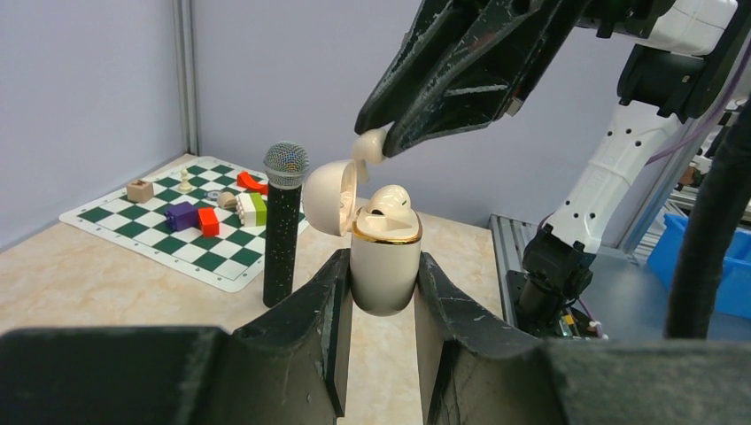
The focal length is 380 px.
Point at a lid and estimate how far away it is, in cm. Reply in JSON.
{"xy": [329, 189], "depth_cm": 11.3}
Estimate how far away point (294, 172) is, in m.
0.422
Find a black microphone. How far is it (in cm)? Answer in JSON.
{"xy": [285, 161], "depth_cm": 41.9}
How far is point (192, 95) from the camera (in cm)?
85.2
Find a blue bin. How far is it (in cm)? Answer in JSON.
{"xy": [733, 292], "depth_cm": 67.2}
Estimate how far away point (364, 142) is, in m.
0.164
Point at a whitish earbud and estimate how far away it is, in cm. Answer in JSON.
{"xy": [390, 204], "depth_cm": 12.2}
